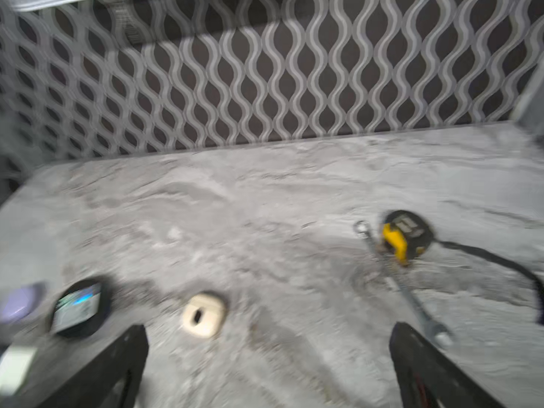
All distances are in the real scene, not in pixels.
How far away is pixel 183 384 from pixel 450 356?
0.308m

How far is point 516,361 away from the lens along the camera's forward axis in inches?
10.59

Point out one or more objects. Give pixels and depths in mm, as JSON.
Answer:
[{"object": "lilac case", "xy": [20, 303], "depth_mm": 386}, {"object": "steel wrench", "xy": [404, 288], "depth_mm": 332}, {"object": "cream case", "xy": [204, 314], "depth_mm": 326}, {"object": "yellow-and-black tape measure", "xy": [404, 233], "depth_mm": 349}]

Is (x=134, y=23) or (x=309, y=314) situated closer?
(x=309, y=314)

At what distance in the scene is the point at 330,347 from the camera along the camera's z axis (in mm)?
303

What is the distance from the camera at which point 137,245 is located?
448mm

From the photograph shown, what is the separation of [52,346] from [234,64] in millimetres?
533

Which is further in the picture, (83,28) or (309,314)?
(83,28)

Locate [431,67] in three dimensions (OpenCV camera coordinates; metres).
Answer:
(0.319, -0.254, 0.489)

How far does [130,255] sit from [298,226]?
29.5cm

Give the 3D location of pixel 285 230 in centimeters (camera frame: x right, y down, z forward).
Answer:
(2.3, 4.0, 42.1)

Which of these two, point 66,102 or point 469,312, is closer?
point 469,312

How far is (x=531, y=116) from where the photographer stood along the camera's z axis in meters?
0.508

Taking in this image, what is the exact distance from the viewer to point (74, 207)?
54.0 centimetres

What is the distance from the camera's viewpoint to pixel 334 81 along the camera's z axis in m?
0.520

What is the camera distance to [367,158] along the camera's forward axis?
19.82 inches

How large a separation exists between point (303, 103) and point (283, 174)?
6.63 inches

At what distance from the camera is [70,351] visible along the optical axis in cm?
34.6
